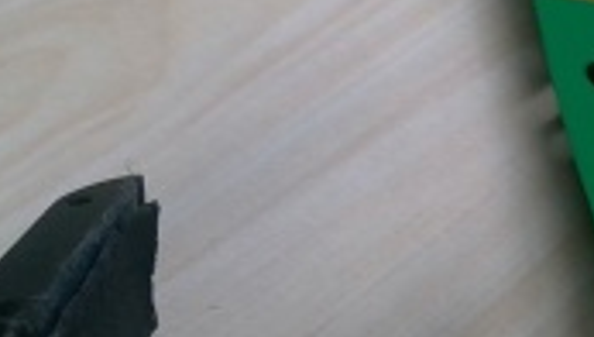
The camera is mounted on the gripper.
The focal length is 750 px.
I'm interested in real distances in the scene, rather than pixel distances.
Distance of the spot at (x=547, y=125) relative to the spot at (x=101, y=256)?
That's roughly 0.130 m.
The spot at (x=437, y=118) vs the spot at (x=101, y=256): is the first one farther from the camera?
Yes.
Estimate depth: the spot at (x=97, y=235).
Its depth is about 0.086 m.
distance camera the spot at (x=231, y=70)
Around 0.181 m.
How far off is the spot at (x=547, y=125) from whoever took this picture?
It's roughly 0.181 m from the lens.
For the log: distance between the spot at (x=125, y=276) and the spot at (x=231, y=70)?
Straight line: 0.097 m.
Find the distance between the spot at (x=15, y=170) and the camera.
0.163 m, roughly.
